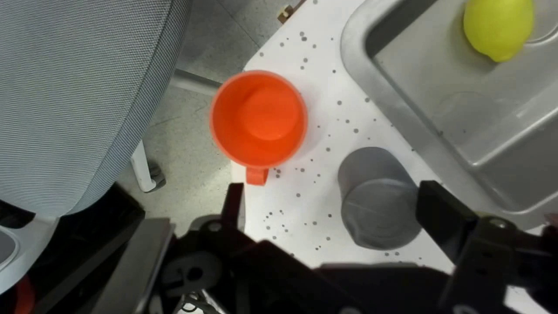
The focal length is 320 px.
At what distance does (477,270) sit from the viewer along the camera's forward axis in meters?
0.085

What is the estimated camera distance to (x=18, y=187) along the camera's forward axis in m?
0.409

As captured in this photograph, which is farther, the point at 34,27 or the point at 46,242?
the point at 46,242

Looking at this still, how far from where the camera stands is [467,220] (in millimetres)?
124

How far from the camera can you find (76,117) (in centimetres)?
36.3

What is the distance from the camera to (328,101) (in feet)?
0.708

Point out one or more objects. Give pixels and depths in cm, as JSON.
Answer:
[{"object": "orange mug", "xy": [257, 118], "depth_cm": 22.6}, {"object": "grey chair", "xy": [83, 87], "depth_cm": 35.1}, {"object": "yellow lemon", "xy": [498, 28], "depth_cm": 21.5}, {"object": "grey cylinder", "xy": [379, 209], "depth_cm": 16.3}, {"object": "sink", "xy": [395, 93], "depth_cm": 20.4}]

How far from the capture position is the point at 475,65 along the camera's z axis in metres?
0.253

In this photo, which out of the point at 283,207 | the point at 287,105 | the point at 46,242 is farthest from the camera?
the point at 46,242

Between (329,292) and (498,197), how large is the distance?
206mm

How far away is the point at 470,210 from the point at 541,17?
20.5 cm

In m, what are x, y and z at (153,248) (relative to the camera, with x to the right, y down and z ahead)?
(-0.039, 0.028, 0.099)

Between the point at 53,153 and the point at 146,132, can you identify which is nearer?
the point at 53,153

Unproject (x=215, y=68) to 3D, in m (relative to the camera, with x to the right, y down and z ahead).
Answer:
(-0.153, -0.216, 0.779)

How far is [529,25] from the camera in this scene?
21.4 centimetres

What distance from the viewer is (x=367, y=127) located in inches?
8.50

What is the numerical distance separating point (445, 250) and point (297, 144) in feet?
0.299

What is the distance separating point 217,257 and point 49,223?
49.1cm
